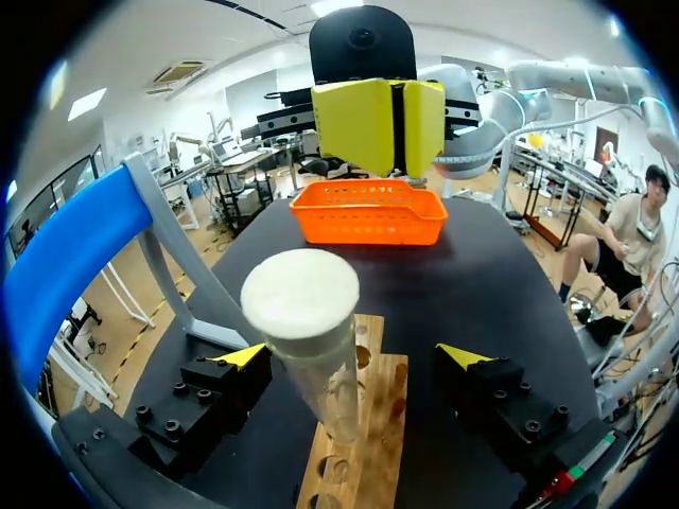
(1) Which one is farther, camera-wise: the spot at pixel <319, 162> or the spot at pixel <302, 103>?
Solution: spot at pixel <319, 162>
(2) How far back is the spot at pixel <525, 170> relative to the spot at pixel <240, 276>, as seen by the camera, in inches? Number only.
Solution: 115.1
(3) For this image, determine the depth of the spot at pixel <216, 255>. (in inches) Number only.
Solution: 75.4
